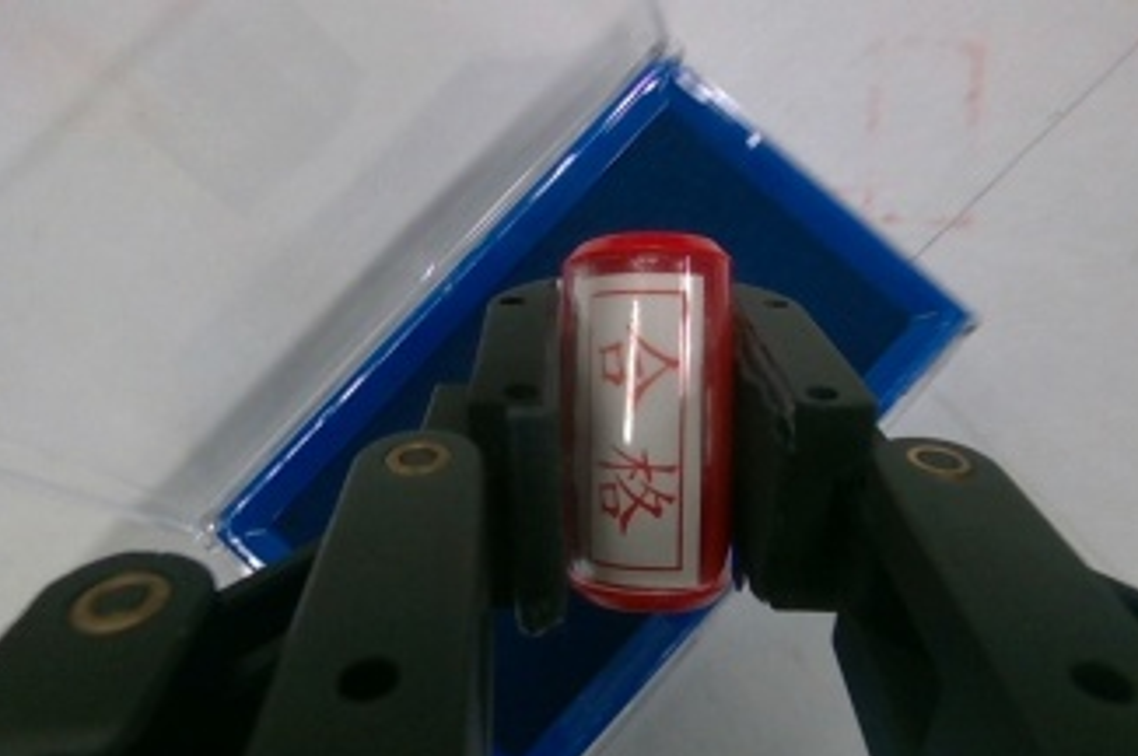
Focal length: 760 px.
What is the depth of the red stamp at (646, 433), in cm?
9.7
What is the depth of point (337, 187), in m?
0.17
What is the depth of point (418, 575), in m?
0.06
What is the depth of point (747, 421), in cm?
9.6
